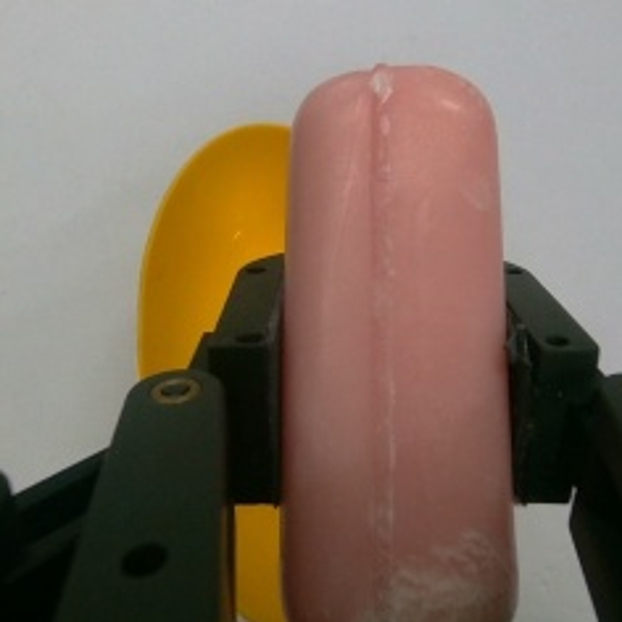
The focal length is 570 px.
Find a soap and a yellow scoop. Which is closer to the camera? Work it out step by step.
Soap: at (399, 560), depth ~ 7.5 cm
Yellow scoop: at (220, 214), depth ~ 15.9 cm
Comparison: 7.5 < 15.9
Answer: soap
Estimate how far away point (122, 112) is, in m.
0.219
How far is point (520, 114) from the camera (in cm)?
22.0
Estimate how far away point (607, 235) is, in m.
0.203
